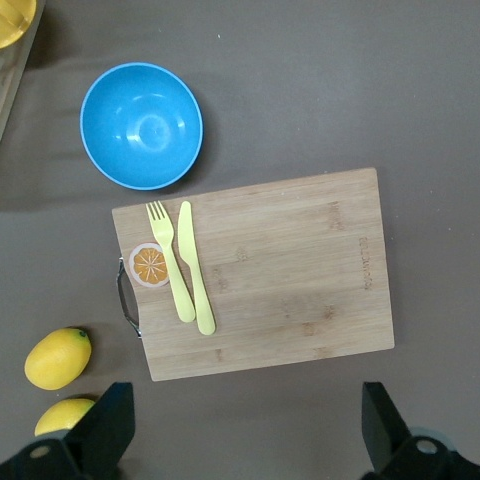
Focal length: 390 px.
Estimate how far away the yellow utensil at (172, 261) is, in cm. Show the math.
Real size ≈ 15.7 cm
Opposite edges: (154, 202), (191, 321)
Size in the image = √((191 − 154)² + (321 − 202)²) = 125 px
Depth = focal length × real size ÷ size in the image = 390 × 15.7 ÷ 125 = 49.0 cm
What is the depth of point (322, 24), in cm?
45.3
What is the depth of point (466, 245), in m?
0.498
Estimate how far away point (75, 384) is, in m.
0.537
